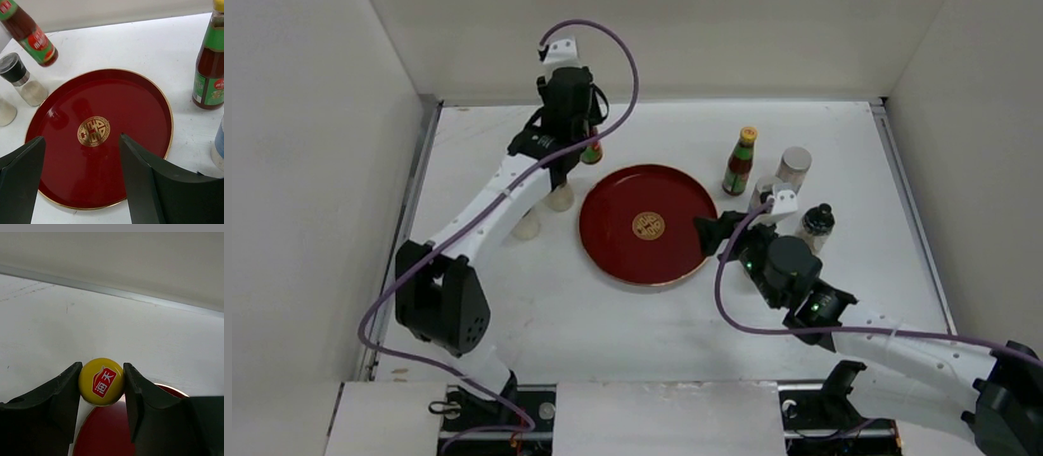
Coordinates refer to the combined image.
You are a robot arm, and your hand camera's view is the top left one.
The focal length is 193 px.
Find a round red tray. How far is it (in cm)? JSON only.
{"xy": [136, 103], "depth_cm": 39.2}
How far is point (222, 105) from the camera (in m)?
0.329
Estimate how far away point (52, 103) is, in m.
0.473
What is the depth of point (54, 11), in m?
0.663
